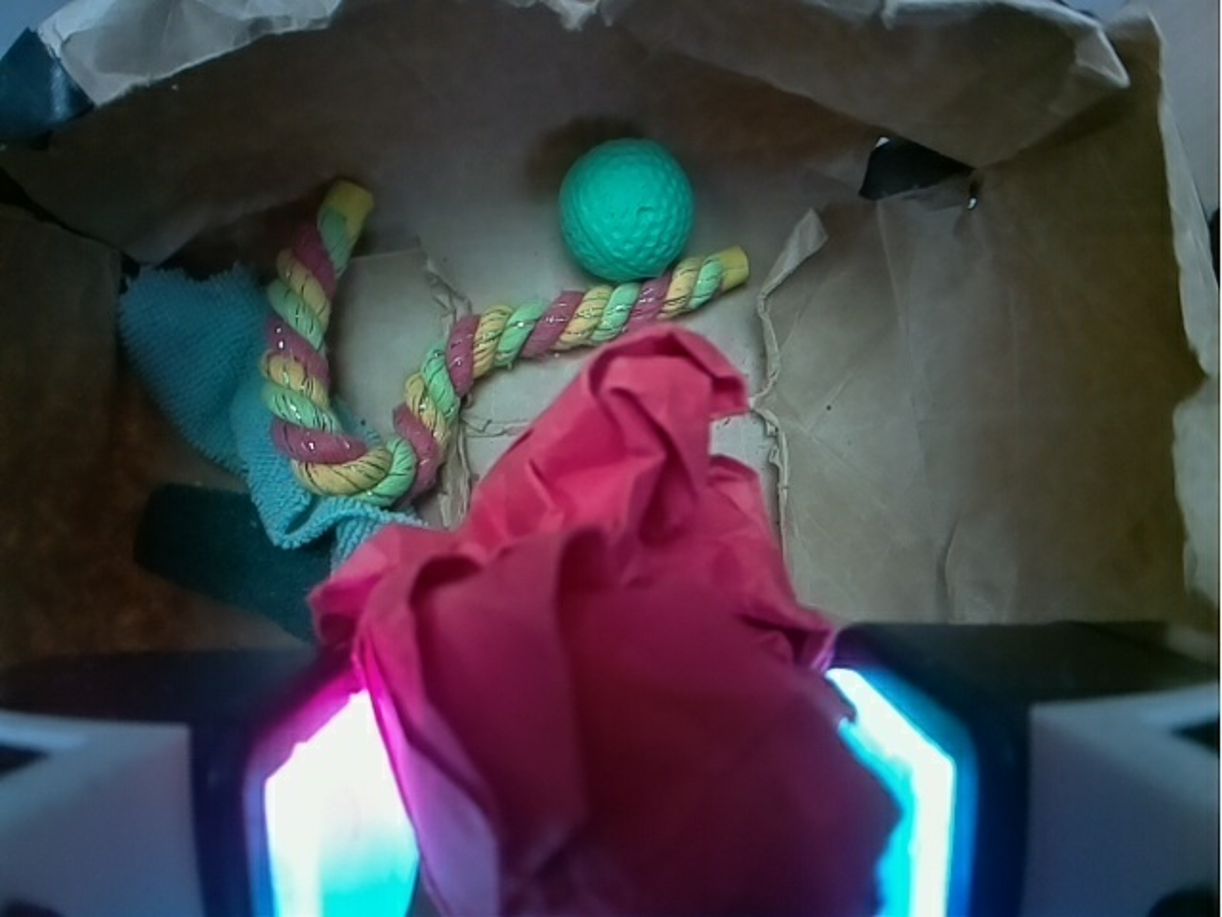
1. Tell me how far into the scene the paper bag at <991, 383> sits, measured from the camera.
I'd say 194 mm.
2. Please work out how wide the green ball at <625, 211> is.
roughly 42 mm
3. camera to the teal cloth at <191, 365> distance pls
That's 193 mm.
4. Tell me the distance from the viewpoint to the green ball at <625, 211>.
The depth is 187 mm.
